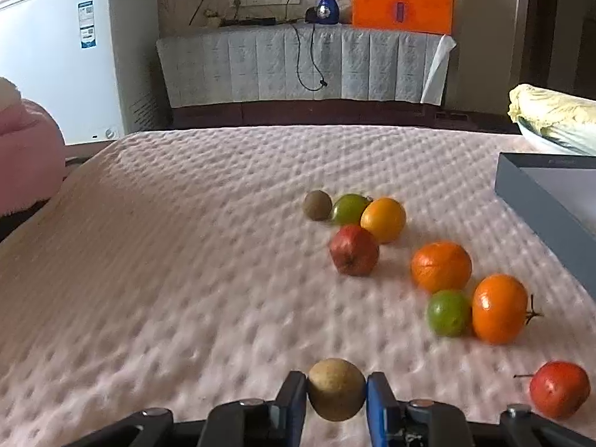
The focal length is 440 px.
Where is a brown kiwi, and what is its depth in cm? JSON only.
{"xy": [337, 389], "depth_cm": 14.6}
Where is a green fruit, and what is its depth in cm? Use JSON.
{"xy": [448, 313], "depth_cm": 24.6}
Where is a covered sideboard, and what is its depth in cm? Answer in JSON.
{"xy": [303, 63], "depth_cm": 162.0}
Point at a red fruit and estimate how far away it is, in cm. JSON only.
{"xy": [559, 389], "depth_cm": 19.1}
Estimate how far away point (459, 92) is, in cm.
203.5
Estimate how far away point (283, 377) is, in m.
0.227
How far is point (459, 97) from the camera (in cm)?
205.0
